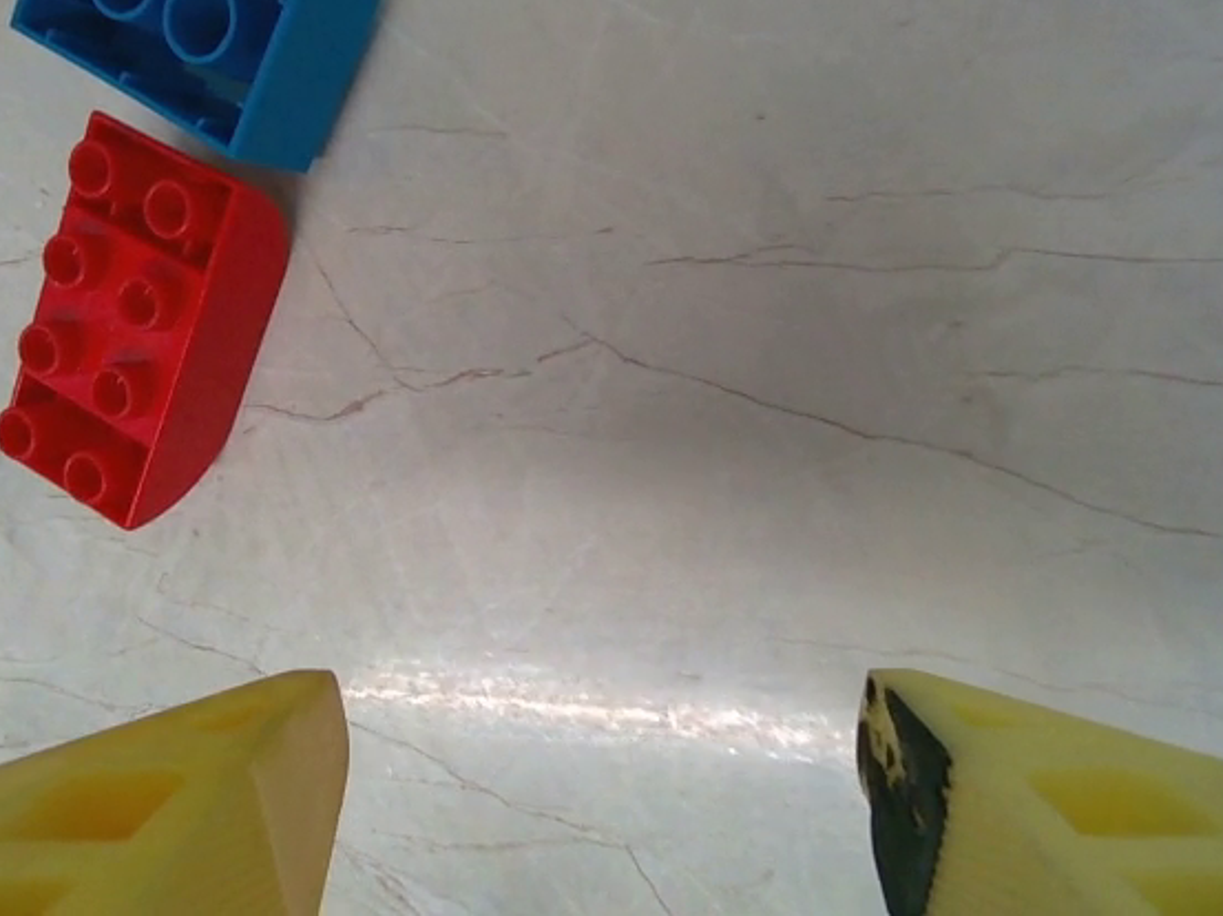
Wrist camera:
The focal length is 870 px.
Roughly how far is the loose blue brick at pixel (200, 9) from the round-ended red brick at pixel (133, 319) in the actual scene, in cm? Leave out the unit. 4.9
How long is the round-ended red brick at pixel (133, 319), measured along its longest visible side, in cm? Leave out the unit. 6.1
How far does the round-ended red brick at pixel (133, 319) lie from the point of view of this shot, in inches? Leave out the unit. 5.5
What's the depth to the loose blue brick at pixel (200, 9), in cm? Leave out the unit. 13.2
